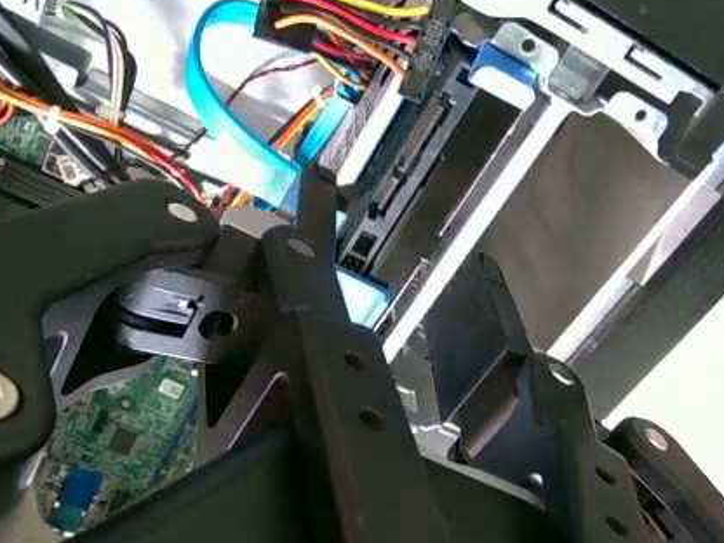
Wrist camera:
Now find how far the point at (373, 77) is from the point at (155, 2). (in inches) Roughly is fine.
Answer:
5 inches
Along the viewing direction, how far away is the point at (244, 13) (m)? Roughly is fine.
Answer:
0.20 metres or so.
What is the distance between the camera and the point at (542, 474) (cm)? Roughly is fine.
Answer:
Maybe 10 centimetres.
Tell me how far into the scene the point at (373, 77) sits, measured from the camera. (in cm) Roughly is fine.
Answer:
It's 23 centimetres away.
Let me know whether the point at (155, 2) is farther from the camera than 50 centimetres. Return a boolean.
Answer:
False
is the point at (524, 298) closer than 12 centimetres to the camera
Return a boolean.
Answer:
False
